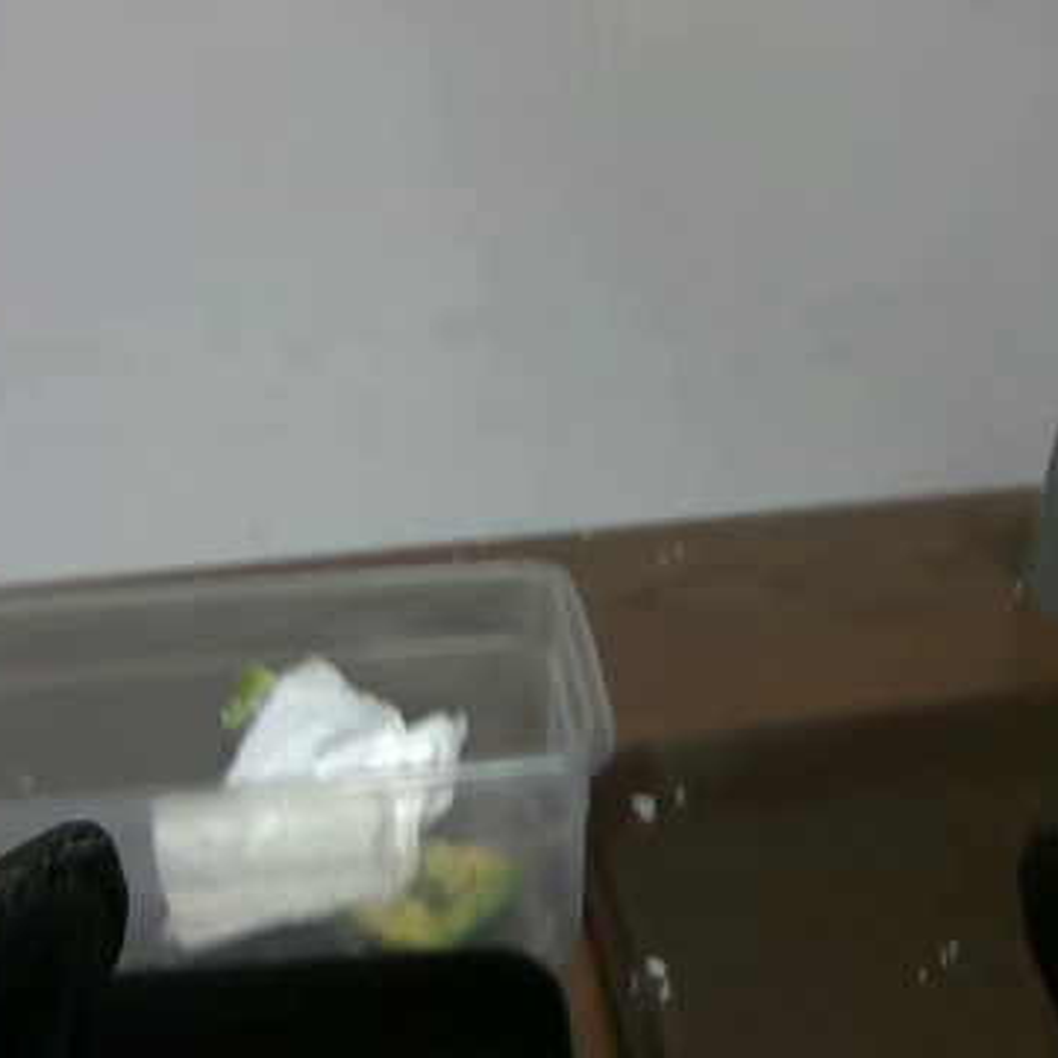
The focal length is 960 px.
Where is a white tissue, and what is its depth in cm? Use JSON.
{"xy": [286, 853], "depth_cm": 27.9}
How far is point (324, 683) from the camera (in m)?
0.374
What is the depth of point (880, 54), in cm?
57.5
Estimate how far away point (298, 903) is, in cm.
29.1
